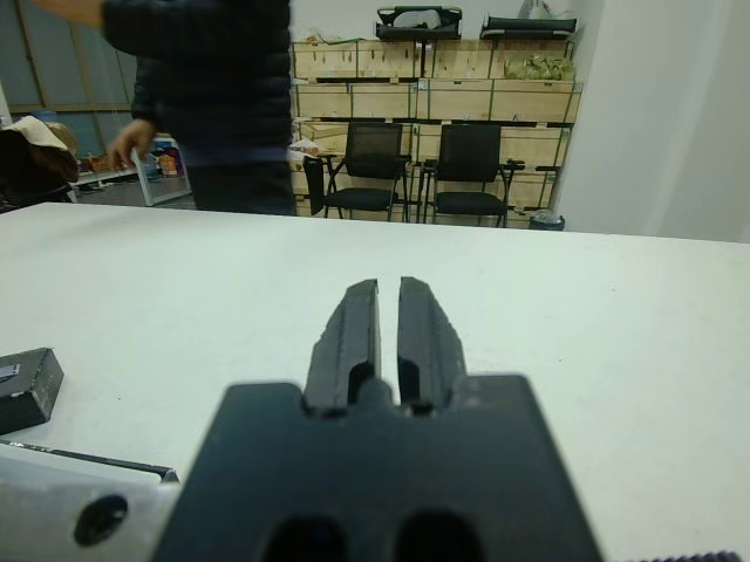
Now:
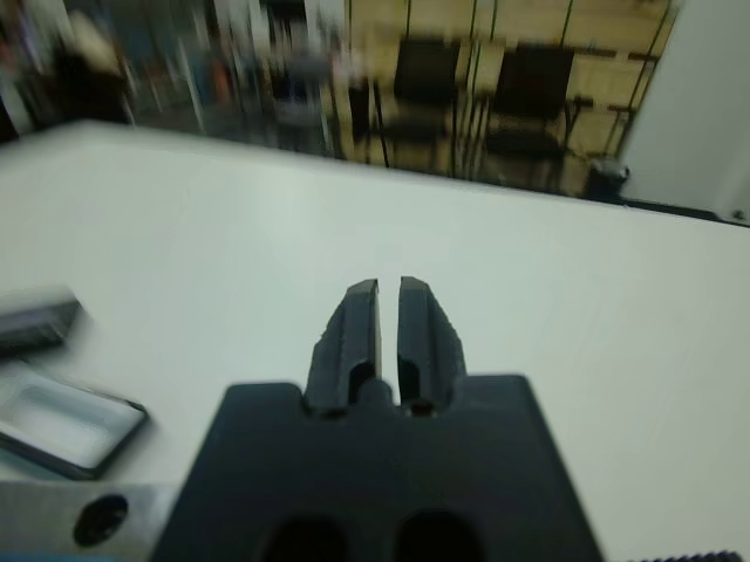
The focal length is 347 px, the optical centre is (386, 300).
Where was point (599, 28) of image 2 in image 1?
[520, 104]
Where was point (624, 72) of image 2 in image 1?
[545, 138]
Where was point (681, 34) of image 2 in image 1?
[590, 103]
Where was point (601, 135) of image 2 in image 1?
[534, 193]
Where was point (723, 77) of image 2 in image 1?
[631, 136]
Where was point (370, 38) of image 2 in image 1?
[319, 116]
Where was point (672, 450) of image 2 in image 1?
out of view
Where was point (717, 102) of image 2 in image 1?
[629, 157]
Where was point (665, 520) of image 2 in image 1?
out of view
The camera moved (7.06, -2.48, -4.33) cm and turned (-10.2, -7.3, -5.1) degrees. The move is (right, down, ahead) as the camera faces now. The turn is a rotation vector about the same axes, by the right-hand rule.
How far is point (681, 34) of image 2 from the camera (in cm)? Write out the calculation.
Same point in image 1: (590, 103)
Lens distortion: too large to triangulate
Depth ≈ 181.6 cm
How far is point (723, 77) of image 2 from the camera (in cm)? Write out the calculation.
Same point in image 1: (631, 136)
Lens distortion: too large to triangulate
Depth ≈ 177.2 cm
